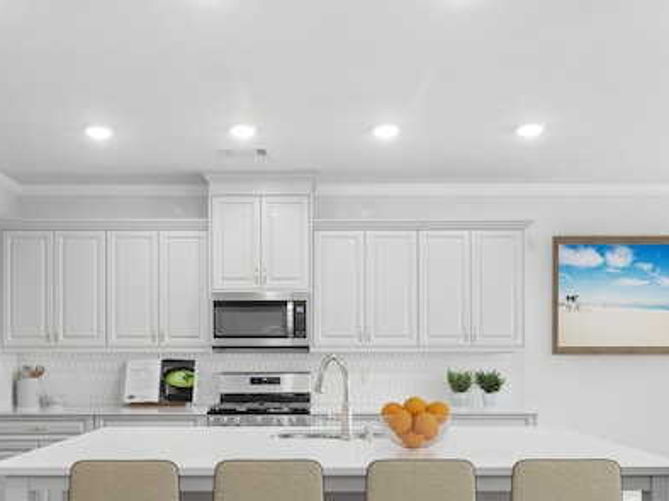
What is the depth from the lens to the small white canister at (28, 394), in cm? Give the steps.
Opposite edges: (28, 377), (28, 410)
Physical size across the line of sight ≈ 25.8 cm
Size in pixels = 410 - 377 = 33 px
Focal length ≈ 800 px
Distance from the camera = focal length · physical size / size in pixels = 800 · 25.8 / 33 = 625.5 cm
